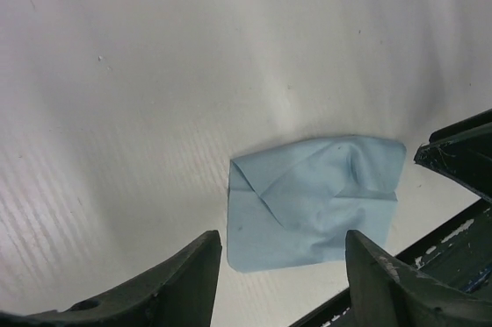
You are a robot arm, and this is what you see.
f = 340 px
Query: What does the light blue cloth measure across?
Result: 9 centimetres.
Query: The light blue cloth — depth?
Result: 23 centimetres.
